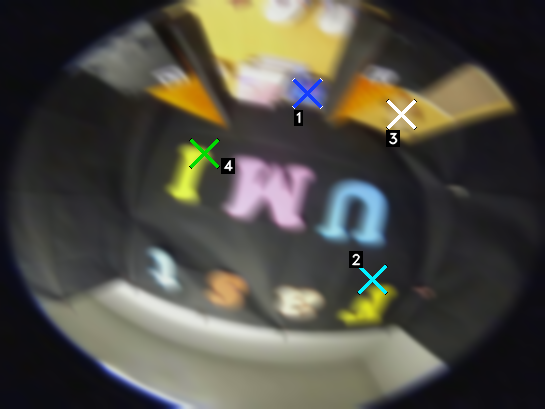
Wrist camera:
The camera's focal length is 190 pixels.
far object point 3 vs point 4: point 4
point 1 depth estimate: 0.528 meters
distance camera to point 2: 0.883 meters
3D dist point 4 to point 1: 0.568 meters
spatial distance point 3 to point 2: 0.970 meters
